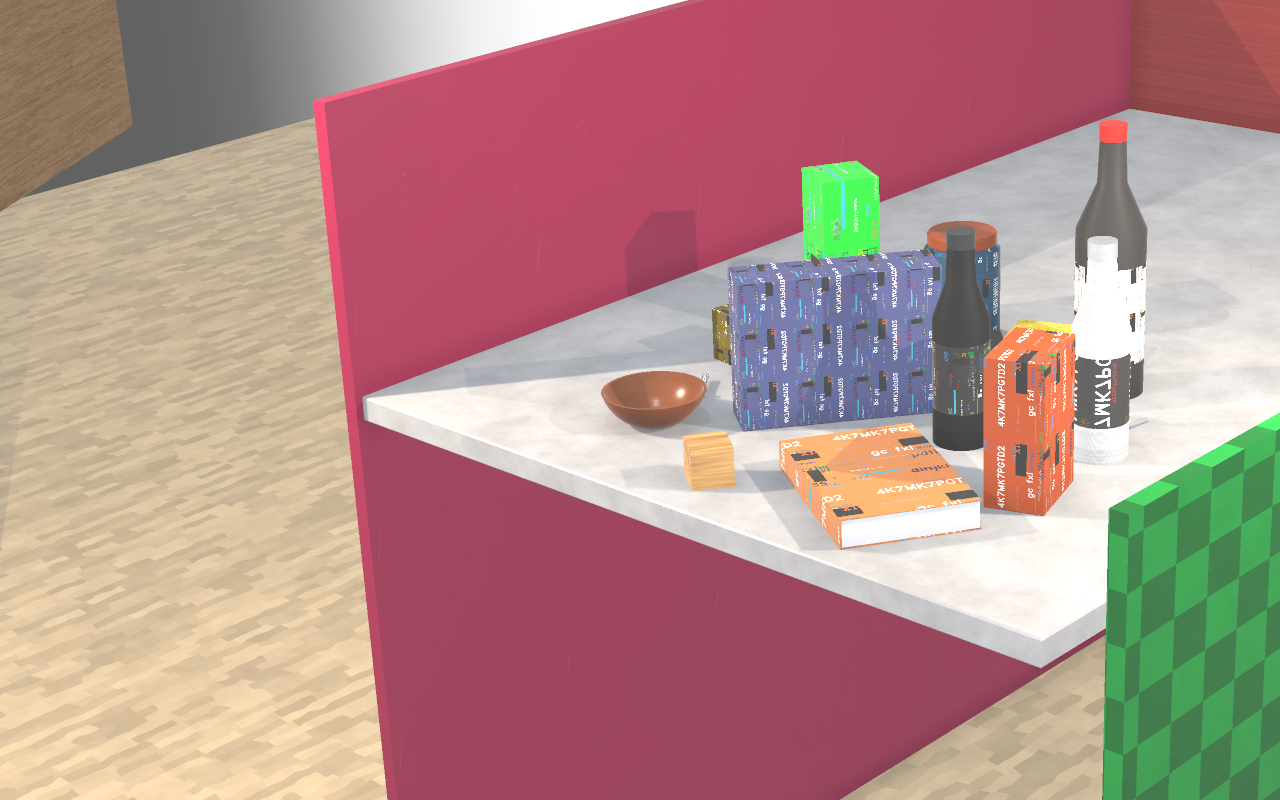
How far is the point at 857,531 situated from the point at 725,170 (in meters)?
0.909

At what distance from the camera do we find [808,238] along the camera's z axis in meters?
2.757

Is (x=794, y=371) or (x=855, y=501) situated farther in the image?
(x=794, y=371)

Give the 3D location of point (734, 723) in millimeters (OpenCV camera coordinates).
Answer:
(133, 457, 3320)

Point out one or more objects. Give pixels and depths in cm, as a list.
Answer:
- bowl [654,398]: 260.8 cm

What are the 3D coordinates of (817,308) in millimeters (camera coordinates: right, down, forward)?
(188, -97, 2492)

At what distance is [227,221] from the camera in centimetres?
653.8

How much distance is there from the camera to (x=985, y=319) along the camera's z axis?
241.1cm

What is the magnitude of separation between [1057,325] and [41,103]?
16.045ft

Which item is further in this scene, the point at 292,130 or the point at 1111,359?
the point at 292,130

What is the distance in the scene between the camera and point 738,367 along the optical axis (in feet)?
8.253

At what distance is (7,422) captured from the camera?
519.1 cm

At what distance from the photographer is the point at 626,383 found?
260.5cm

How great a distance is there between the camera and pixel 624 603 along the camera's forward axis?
3095 mm

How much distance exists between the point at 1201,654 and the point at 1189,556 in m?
0.108

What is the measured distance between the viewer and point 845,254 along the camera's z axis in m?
2.715

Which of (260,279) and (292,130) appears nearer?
(260,279)

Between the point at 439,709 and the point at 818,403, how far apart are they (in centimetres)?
68.3
